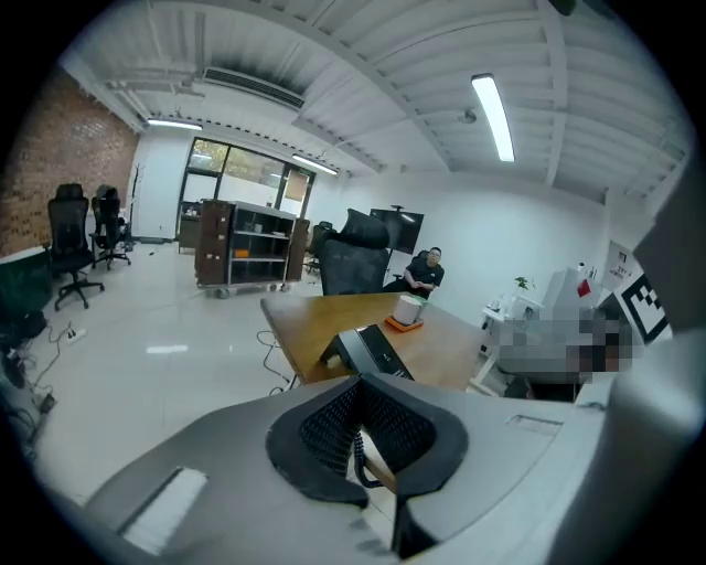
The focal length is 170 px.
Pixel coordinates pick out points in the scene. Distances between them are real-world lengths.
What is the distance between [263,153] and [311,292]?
3663 mm

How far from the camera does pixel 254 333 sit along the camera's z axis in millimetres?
1214

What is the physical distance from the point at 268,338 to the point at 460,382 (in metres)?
1.323

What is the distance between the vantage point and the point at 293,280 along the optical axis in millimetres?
2137

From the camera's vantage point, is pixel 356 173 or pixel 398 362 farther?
pixel 356 173

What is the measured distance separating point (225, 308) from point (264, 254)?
84.4 centimetres

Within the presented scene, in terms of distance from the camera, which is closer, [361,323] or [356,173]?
[361,323]

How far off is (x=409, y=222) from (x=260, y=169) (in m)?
3.656

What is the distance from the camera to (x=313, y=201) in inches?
167.78

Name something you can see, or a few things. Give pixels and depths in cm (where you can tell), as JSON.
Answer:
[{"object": "coiled cord", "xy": [357, 447]}, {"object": "phone", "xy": [370, 350], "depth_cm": 28.8}]

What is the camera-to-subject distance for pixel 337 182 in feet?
13.036

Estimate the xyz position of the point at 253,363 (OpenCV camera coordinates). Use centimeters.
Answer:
(-67.5, 52.9, 94.2)

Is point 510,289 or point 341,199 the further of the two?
point 341,199

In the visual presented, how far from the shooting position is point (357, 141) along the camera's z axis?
2.479m

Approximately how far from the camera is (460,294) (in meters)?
2.082

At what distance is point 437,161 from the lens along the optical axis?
2212mm

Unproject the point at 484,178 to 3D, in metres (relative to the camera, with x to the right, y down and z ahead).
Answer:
(1.861, -1.521, 1.798)

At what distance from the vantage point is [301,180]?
383.7 cm
